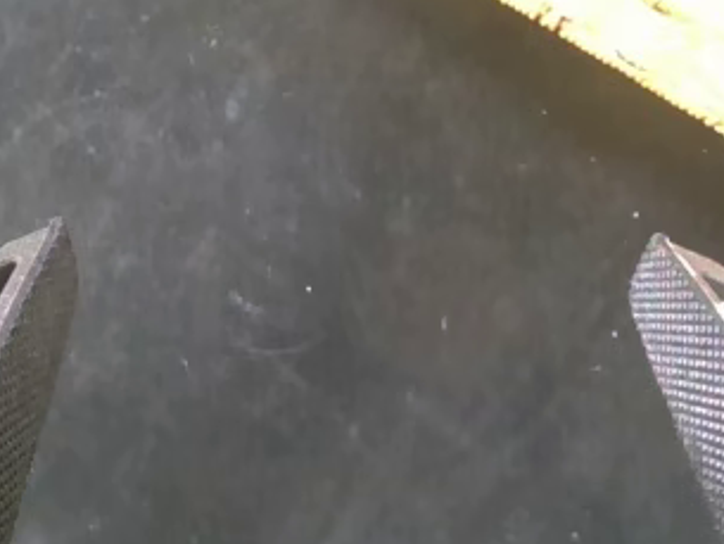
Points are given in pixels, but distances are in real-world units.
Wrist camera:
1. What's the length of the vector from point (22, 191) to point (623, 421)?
Close to 24.5 cm.
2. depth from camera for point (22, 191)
Close to 30.8 cm.
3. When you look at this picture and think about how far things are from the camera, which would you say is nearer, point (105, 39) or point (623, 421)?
I'd say point (623, 421).
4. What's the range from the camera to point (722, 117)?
It's 25.5 cm away.
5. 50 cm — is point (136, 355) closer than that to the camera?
yes
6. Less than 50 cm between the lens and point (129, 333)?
yes
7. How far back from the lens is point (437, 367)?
Maybe 27.2 cm.
